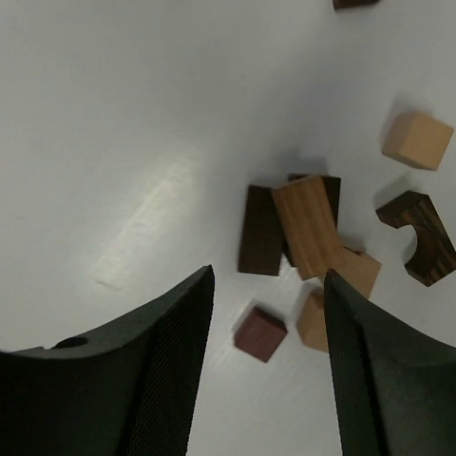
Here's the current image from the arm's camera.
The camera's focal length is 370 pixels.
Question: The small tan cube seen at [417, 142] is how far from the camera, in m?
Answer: 0.237 metres

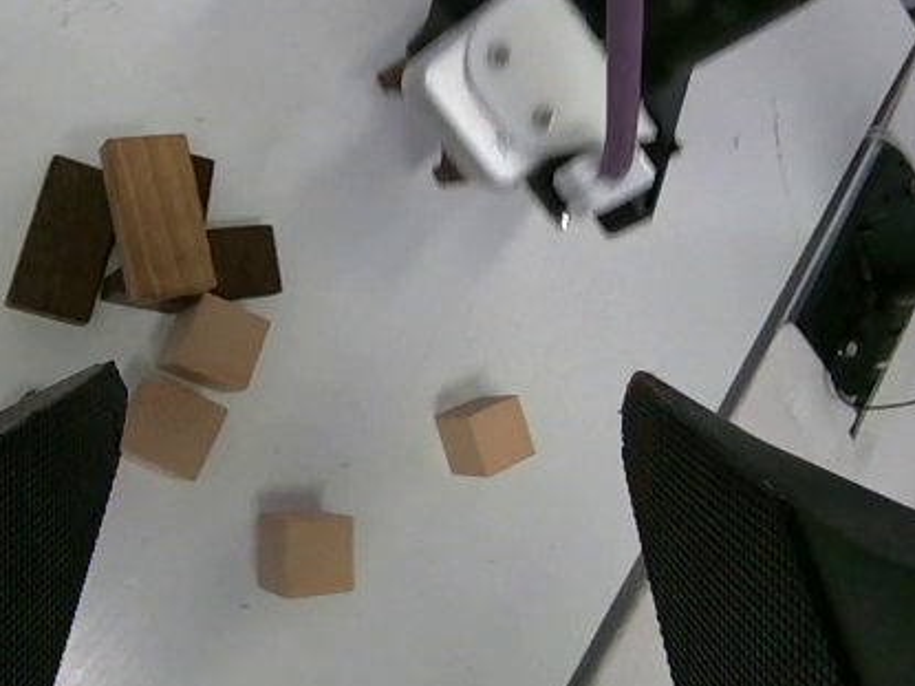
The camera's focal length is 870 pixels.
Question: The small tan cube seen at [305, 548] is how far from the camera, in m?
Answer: 0.338 metres

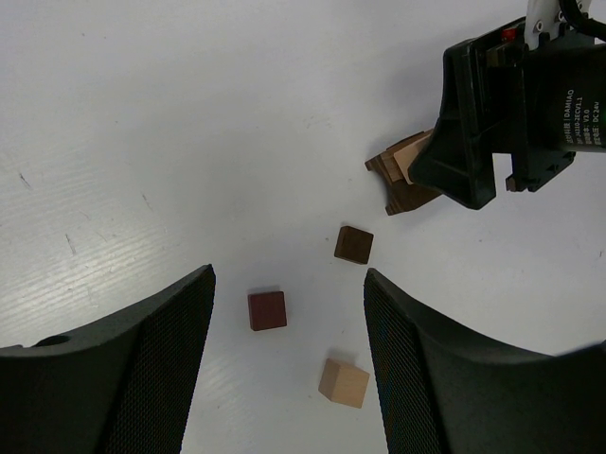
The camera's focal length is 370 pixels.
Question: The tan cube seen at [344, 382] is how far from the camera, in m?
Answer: 0.309 metres

